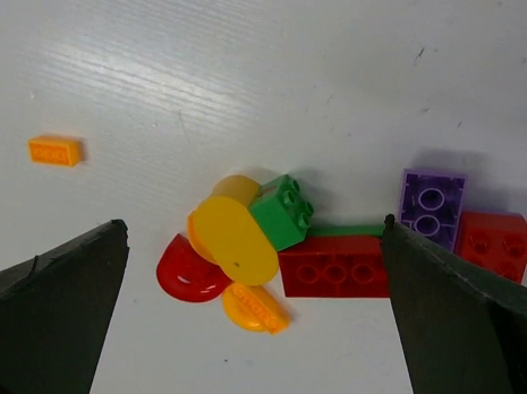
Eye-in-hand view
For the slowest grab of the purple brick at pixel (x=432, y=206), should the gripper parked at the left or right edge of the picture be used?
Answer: left
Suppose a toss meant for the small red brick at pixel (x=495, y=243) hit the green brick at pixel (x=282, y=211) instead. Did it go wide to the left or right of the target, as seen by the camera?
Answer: left
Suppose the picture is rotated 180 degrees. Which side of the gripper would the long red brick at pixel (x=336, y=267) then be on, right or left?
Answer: left
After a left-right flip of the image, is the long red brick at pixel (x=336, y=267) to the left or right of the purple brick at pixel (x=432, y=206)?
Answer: right
